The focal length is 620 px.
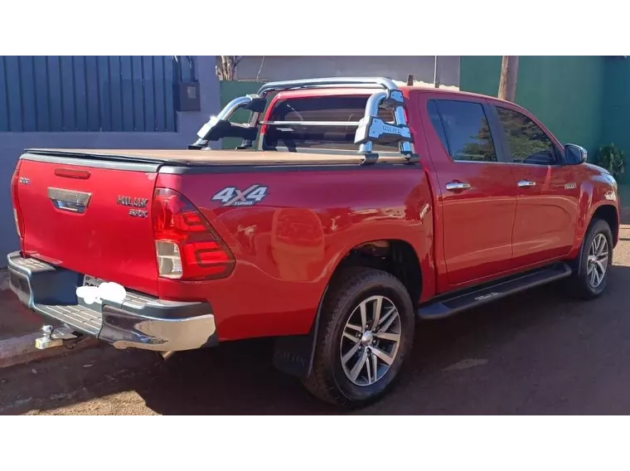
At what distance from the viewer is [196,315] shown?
314 cm

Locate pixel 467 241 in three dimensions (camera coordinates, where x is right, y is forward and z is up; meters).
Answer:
(1.14, 4.66, -0.05)

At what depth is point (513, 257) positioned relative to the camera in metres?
5.24

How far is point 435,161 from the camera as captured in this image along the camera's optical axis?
14.6 ft

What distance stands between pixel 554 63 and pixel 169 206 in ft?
44.1

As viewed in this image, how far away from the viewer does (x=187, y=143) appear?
26.8 feet

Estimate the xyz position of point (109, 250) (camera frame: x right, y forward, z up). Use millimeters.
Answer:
(-1129, 3418, -80)

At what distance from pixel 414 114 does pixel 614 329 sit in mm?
2794

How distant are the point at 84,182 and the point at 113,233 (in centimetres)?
40

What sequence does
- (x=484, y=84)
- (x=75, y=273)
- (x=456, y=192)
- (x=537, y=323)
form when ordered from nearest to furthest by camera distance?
1. (x=75, y=273)
2. (x=456, y=192)
3. (x=537, y=323)
4. (x=484, y=84)

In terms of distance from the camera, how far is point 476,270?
4.85 m

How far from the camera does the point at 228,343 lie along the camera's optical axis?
517 centimetres

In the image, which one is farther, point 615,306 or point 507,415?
point 615,306

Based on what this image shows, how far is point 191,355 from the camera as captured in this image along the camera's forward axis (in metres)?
4.90

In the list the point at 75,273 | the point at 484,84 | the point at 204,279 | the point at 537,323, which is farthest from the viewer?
the point at 484,84

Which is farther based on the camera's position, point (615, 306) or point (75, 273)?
point (615, 306)

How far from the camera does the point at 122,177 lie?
3.30 m

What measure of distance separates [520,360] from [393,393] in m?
1.23

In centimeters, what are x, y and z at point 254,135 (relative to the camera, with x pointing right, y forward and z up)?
(-57, 580, 93)

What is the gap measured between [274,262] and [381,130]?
1.37m

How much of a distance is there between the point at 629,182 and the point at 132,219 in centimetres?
1513

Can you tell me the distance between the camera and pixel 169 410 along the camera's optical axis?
4004 millimetres

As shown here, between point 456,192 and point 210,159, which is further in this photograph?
point 456,192
